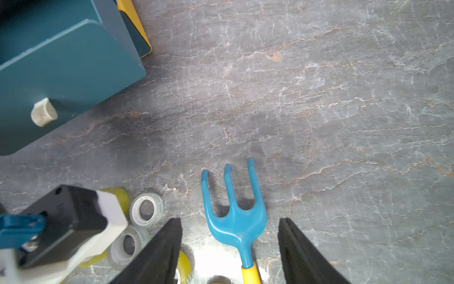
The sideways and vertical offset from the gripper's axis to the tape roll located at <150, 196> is 4.2 inches to the left and 3.0 inches down.
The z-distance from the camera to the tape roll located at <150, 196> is 8.5 inches.
